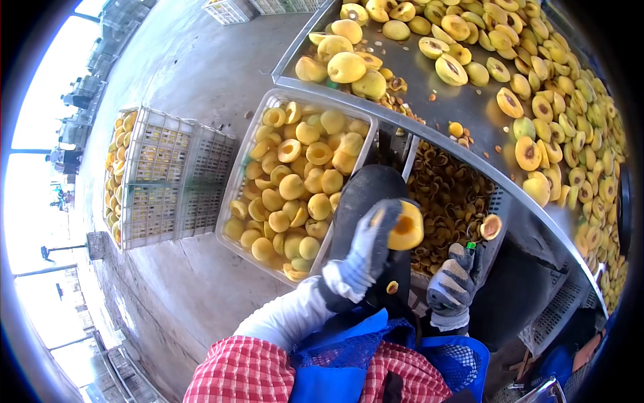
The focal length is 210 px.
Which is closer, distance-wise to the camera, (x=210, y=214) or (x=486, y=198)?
(x=486, y=198)

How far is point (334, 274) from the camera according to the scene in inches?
11.24

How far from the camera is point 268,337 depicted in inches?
9.84

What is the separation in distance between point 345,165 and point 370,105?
222 millimetres

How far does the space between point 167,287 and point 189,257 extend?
1.515 feet

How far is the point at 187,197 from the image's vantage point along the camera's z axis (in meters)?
0.71

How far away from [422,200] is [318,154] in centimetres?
33.3

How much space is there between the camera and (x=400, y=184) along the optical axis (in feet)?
1.28

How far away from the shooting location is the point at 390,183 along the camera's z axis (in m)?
0.38

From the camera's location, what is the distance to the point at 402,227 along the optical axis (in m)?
0.27

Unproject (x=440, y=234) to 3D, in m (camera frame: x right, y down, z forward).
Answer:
(0.347, 0.076, 0.519)

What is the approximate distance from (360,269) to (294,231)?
34.5 centimetres

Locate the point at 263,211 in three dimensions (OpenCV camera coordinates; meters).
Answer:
(-0.169, 0.007, 0.602)

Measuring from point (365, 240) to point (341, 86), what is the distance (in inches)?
11.64

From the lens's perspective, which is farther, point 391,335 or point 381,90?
point 381,90

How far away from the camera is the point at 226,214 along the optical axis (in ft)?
2.03

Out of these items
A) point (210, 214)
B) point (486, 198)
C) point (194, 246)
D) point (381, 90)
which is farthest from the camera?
point (194, 246)

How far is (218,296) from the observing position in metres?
1.01

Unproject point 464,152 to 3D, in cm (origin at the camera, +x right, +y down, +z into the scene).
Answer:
(24.2, -9.4, 27.3)

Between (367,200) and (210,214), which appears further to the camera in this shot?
(210,214)

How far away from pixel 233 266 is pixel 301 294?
79.6 cm

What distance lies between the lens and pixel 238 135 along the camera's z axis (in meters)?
0.89

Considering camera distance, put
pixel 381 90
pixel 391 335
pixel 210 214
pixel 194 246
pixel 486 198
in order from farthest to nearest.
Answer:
pixel 194 246, pixel 210 214, pixel 486 198, pixel 381 90, pixel 391 335
